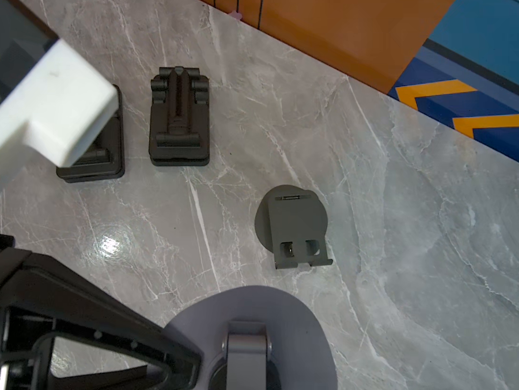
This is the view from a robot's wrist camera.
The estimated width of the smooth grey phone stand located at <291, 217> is 3.2 inches.
